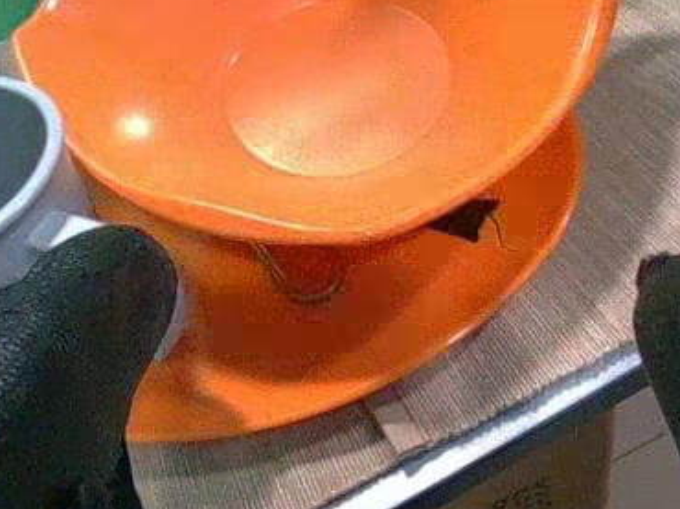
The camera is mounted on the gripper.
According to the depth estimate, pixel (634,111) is 26.9 centimeters from the camera.
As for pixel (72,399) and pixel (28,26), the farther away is pixel (28,26).
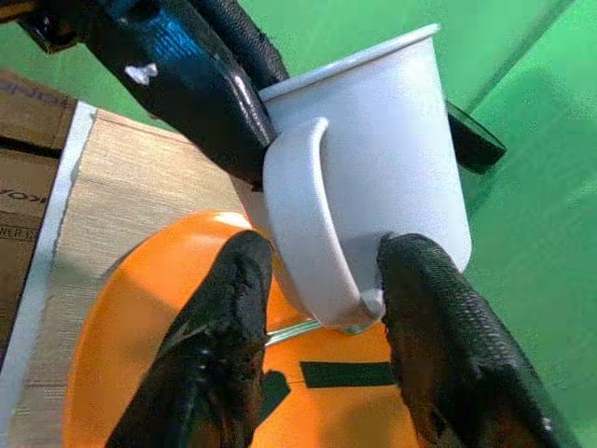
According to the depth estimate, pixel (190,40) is 8.1 centimeters from the camera.
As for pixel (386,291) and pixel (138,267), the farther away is pixel (138,267).
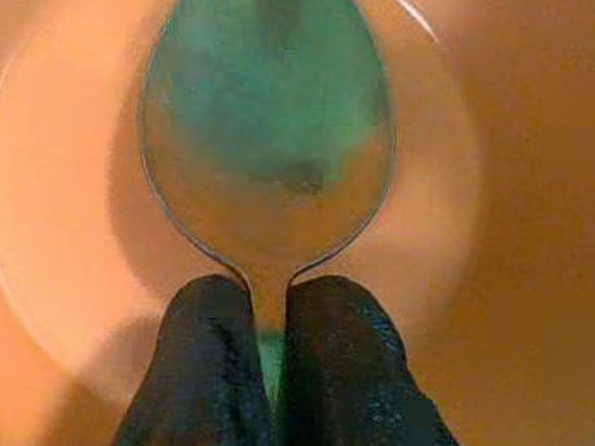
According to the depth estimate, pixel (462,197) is 13.0 centimeters from the camera.
